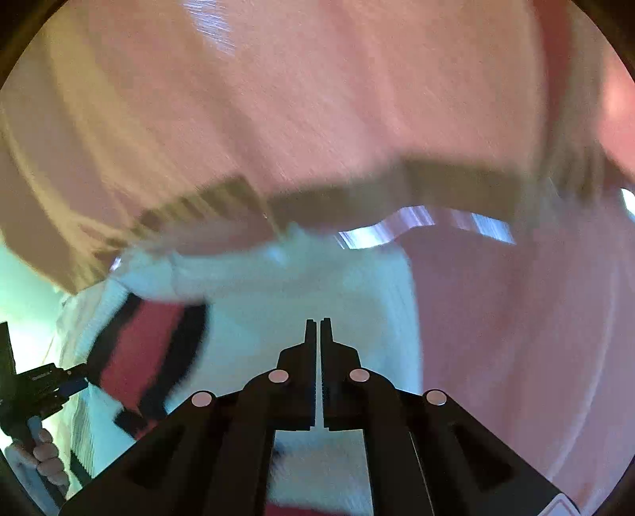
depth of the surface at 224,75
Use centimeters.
about 12.1 cm
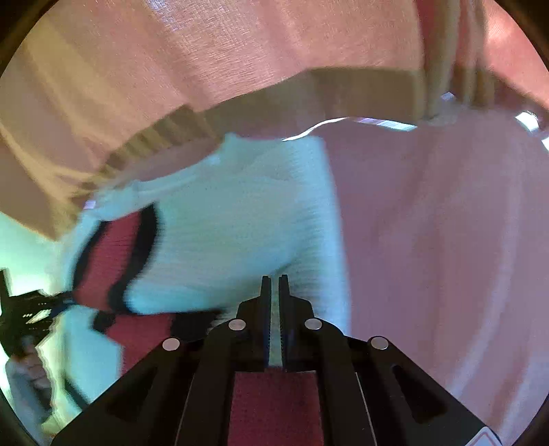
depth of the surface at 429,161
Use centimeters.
about 15.1 cm
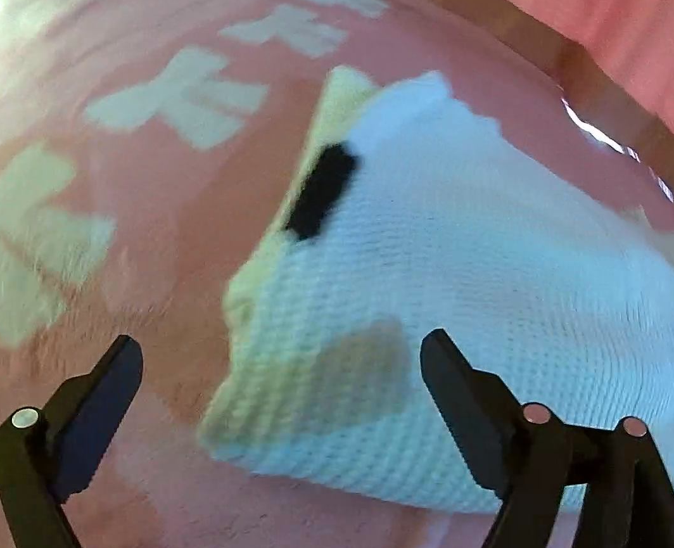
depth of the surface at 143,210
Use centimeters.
about 17.0 cm
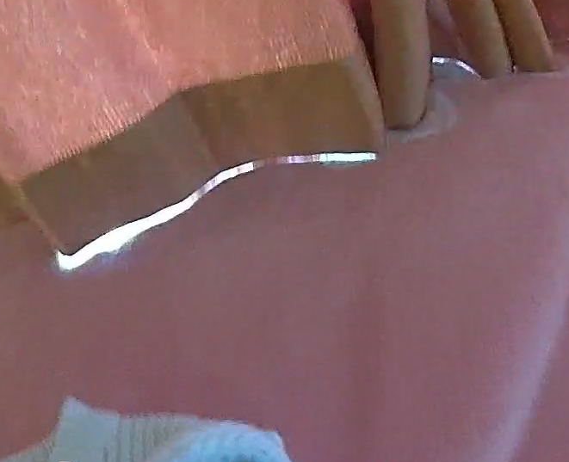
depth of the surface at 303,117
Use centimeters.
about 35.5 cm
